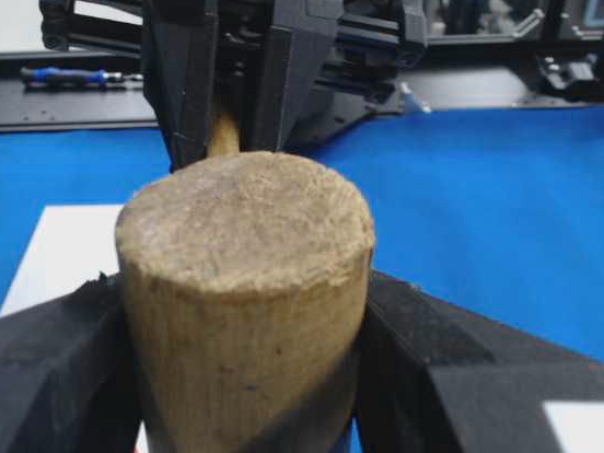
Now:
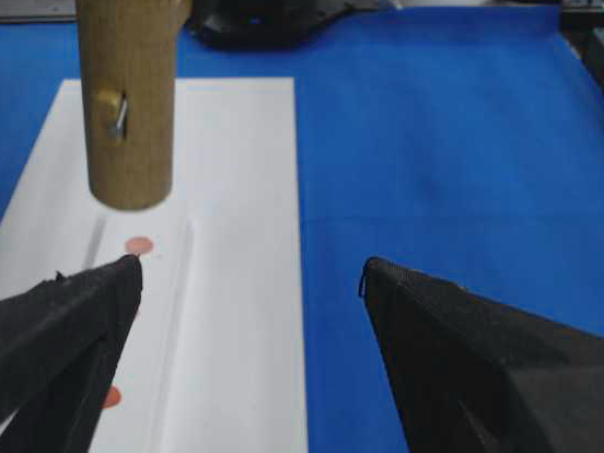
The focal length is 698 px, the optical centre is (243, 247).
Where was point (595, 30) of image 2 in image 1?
out of view
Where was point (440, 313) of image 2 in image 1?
on the gripper
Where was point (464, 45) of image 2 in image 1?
[501, 152]
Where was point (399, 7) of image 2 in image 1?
[427, 109]
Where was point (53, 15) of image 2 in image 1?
[39, 122]
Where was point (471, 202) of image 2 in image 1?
hidden
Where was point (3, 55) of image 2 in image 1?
out of view
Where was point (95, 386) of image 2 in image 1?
on the gripper
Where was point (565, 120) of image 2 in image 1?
out of view
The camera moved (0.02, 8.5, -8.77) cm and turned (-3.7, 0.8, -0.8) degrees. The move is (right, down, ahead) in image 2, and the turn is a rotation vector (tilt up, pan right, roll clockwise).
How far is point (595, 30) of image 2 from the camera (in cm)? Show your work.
Match in image 1: out of view, so can't triangulate
Depth ~ 72.5 cm
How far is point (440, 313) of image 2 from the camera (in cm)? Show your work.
Match in image 1: it moves with the camera, so can't triangulate
Depth ~ 11.7 cm
